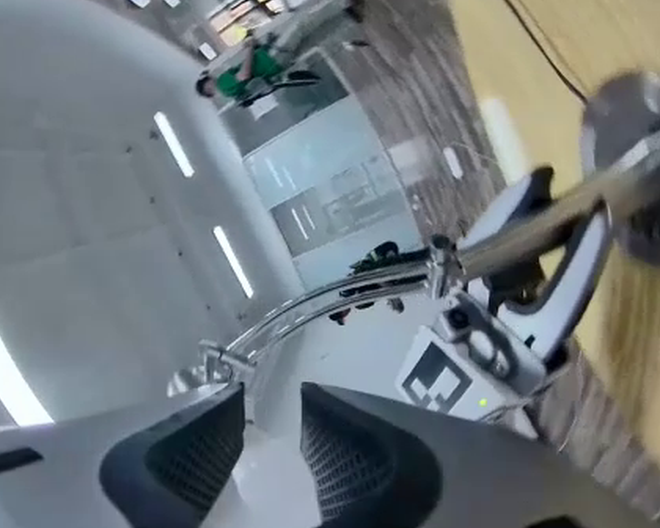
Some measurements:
### For this image, determine the depth of pixel column 308, row 379. I need it in m. Reply in plain English.
The image puts pixel column 308, row 379 at a depth of 3.12 m.

### Which one is deeper in the image, pixel column 98, row 220 or pixel column 76, row 250? Reply in plain English.
Ranking pixel column 76, row 250 and pixel column 98, row 220 by depth, the farther comes out as pixel column 98, row 220.

### How far from the camera would you say pixel column 209, row 234 is? I need it in m. Reply in plain English.
In camera coordinates, pixel column 209, row 234 has a depth of 4.13 m.

### What is the depth value of pixel column 190, row 236? I need it in m. Reply in plain English.
Pixel column 190, row 236 is at a depth of 3.61 m.

### Need the farther of pixel column 311, row 222 and pixel column 443, row 159 from the camera. Reply in plain English.
As for pixel column 311, row 222 and pixel column 443, row 159, the farther away is pixel column 311, row 222.

### How far is pixel column 98, row 220 located from pixel column 311, row 222? I need it in m. Reply in plain English.
Straight-line distance, pixel column 98, row 220 to pixel column 311, row 222: 3.44 m.

### How far is pixel column 443, row 159 to pixel column 76, row 250? I need it in m. Reply in plain English.
The segment joining pixel column 443, row 159 and pixel column 76, row 250 has a length of 3.99 m.

